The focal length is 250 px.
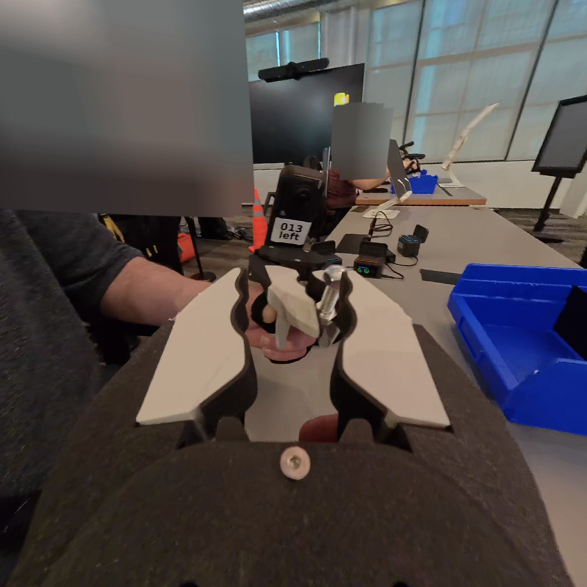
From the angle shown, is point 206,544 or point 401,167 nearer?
point 206,544

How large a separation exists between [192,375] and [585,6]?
581.4cm

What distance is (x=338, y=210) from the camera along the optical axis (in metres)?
2.069

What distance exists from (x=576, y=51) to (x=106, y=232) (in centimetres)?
570.7

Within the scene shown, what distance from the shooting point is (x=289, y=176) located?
226mm

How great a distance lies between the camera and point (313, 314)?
0.519 feet

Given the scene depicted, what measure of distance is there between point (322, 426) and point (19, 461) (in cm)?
24.5

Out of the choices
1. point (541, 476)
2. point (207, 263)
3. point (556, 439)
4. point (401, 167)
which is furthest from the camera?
point (207, 263)

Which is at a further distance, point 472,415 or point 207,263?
point 207,263

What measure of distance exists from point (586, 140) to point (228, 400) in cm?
182.3

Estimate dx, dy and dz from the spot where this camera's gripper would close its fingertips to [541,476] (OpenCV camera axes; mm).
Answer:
(219, 173, 76)

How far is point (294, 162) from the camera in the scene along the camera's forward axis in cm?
347.2

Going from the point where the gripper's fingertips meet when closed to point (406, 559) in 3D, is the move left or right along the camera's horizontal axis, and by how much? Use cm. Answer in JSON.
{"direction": "right", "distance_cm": 1.7}

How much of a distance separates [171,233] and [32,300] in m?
1.526

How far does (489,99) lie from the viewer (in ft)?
11.933

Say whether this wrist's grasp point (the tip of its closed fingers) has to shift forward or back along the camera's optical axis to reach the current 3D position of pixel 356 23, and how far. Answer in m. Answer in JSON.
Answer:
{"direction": "forward", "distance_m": 3.438}

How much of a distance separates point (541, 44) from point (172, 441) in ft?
18.534

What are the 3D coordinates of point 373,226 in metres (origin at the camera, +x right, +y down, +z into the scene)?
(0.367, -0.306, 1.129)

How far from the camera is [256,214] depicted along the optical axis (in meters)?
2.707

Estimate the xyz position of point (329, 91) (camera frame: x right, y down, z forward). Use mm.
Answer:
(436, -2469, 3012)

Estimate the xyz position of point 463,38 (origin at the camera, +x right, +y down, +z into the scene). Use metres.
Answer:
(2.374, -3.549, 3.430)

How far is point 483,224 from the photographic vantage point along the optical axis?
43.70 inches

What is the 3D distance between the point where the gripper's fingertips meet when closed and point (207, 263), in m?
2.806

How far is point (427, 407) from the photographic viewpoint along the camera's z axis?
6.4cm

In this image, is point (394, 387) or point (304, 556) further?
point (394, 387)

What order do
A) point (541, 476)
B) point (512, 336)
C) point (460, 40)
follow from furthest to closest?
point (460, 40) > point (512, 336) > point (541, 476)

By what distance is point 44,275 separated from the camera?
0.778 feet
